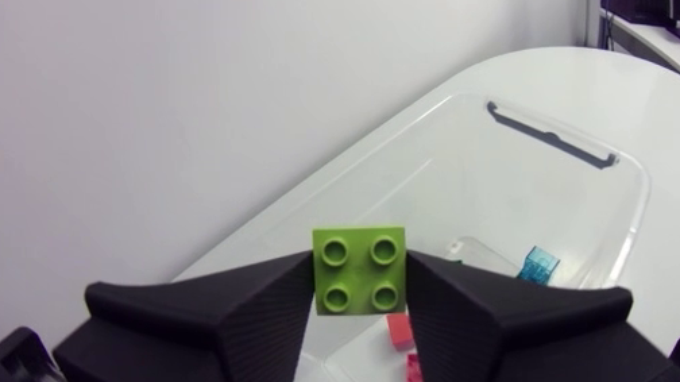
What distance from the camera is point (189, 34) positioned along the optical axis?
1.023 ft

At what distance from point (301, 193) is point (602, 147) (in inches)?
16.46

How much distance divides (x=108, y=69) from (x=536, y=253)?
0.506 metres

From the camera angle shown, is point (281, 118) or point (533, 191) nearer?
point (533, 191)

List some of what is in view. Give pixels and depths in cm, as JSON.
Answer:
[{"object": "lime brick", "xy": [359, 271], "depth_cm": 10.2}]

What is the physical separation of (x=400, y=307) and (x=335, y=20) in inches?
17.37

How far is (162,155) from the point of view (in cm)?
36.3

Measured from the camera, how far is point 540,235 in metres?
0.306

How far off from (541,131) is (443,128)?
85 mm

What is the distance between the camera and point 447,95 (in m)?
0.568

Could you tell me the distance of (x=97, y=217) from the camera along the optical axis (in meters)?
0.332

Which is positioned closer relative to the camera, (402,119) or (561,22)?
(402,119)

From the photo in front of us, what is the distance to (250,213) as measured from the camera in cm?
49.1

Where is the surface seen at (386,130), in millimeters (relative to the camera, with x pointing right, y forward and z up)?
(84, 545, 110)

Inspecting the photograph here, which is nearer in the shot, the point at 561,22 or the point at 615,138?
the point at 615,138

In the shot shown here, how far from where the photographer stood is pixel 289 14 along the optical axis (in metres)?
0.375

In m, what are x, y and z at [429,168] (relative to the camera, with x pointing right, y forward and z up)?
(0.078, 0.257, 0.020)

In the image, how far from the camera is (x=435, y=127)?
0.243m
